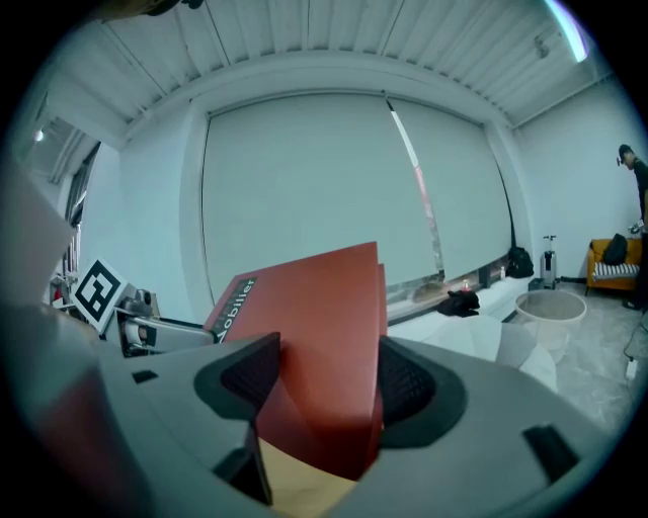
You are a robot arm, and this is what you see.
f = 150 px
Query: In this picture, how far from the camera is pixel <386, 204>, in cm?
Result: It's 103.4 centimeters away.
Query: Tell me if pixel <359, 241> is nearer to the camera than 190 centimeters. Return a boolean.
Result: True
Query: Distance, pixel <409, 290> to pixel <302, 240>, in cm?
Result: Estimated: 99.1 centimeters.
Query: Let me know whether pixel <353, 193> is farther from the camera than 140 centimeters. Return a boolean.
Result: False
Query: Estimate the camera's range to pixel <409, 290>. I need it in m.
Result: It's 1.219 meters away.
